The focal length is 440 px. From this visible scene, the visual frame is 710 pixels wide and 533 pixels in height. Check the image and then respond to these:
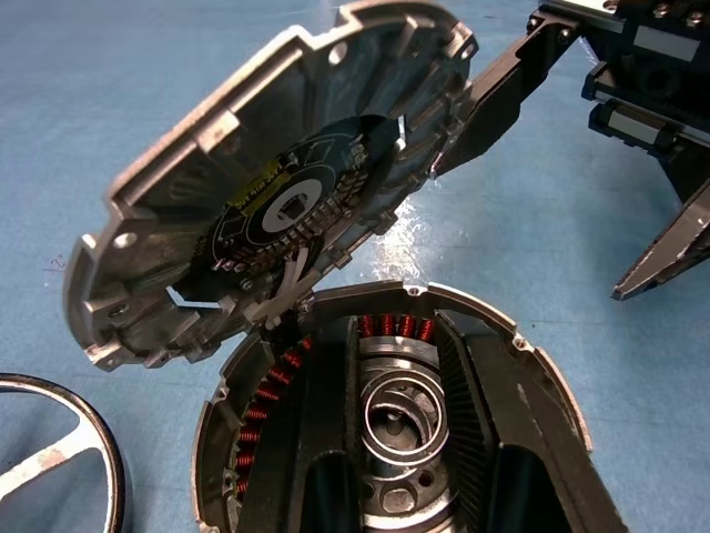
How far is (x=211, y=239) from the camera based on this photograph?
80 mm

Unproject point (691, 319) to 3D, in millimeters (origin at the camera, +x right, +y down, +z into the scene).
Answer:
(120, 17, 155)

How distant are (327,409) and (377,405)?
0.136ft

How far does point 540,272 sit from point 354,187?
0.340 ft

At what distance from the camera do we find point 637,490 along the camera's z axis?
0.12 m

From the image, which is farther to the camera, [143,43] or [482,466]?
[143,43]

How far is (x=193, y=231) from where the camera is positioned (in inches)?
2.64

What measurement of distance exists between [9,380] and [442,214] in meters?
0.17

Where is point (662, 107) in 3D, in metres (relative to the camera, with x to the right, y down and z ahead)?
(0.105, -0.057, 0.148)

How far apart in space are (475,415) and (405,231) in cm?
13.3

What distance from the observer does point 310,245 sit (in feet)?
0.36

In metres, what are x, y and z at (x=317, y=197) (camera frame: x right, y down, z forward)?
(-0.008, -0.016, 0.096)

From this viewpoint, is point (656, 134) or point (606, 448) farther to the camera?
point (656, 134)

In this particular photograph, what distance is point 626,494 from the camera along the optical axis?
0.12 m

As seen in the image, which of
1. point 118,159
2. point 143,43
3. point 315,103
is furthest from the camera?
point 143,43

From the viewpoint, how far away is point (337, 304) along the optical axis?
0.13 m

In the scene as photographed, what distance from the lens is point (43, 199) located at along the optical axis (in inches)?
8.68

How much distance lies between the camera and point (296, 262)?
11.1 cm

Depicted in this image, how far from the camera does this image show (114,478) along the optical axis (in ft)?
0.39

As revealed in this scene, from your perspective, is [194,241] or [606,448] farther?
[606,448]

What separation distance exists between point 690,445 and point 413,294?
0.10 metres

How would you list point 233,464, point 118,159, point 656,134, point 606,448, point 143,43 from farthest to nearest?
1. point 143,43
2. point 118,159
3. point 656,134
4. point 606,448
5. point 233,464
